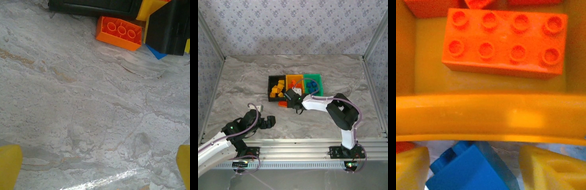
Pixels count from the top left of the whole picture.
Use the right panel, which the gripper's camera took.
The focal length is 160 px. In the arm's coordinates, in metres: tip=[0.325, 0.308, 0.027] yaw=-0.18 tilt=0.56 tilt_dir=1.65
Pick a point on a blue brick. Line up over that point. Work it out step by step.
Blue brick: at (464, 176)
Spot straight below the gripper: (474, 153)
Error right in the picture: about -0.001 m
Error up in the picture: about -0.004 m
Picture right, in the arm's axes = (cos(yaw), sin(yaw)) = (cos(-0.18), sin(-0.18)) = (0.984, -0.179)
Picture up, in the arm's axes = (-sin(yaw), cos(yaw)) = (0.179, 0.984)
Move = error right * picture right + error up * picture up = -0.001 * (0.984, -0.179) + (-0.004) * (0.179, 0.984) = (-0.002, -0.004) m
Target = tip + move = (0.325, 0.308) + (-0.002, -0.004) = (0.323, 0.304) m
Distance to move = sqrt((-0.002)^2 + (-0.004)^2) = 0.004 m
Lined up already (within 0.02 m)? 0.004 < 0.02, so yes
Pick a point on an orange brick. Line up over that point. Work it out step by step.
Orange brick: at (503, 43)
Spot straight below the gripper: (474, 153)
Error right in the picture: about 0.019 m
Error up in the picture: about 0.061 m
Picture right, in the arm's axes = (cos(yaw), sin(yaw)) = (cos(-0.18), sin(-0.18)) = (0.984, -0.179)
Picture up, in the arm's axes = (-sin(yaw), cos(yaw)) = (0.179, 0.984)
Move = error right * picture right + error up * picture up = 0.019 * (0.984, -0.179) + 0.061 * (0.179, 0.984) = (0.030, 0.057) m
Target = tip + move = (0.325, 0.308) + (0.030, 0.057) = (0.355, 0.365) m
Distance to move = sqrt(0.030^2 + 0.057^2) = 0.064 m
Lined up already (within 0.02 m)? 0.064 >= 0.02, so no
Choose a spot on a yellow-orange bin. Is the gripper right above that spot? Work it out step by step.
Yellow-orange bin: at (480, 117)
Spot straight below the gripper: (474, 153)
Error right in the picture: about 0.009 m
Error up in the picture: about 0.024 m
Picture right, in the arm's axes = (cos(yaw), sin(yaw)) = (cos(-0.18), sin(-0.18)) = (0.984, -0.179)
Picture up, in the arm's axes = (-sin(yaw), cos(yaw)) = (0.179, 0.984)
Move = error right * picture right + error up * picture up = 0.009 * (0.984, -0.179) + 0.024 * (0.179, 0.984) = (0.013, 0.022) m
Target = tip + move = (0.325, 0.308) + (0.013, 0.022) = (0.338, 0.330) m
Distance to move = sqrt(0.013^2 + 0.022^2) = 0.026 m
Lined up (within 0.02 m)? 0.026 >= 0.02, so no
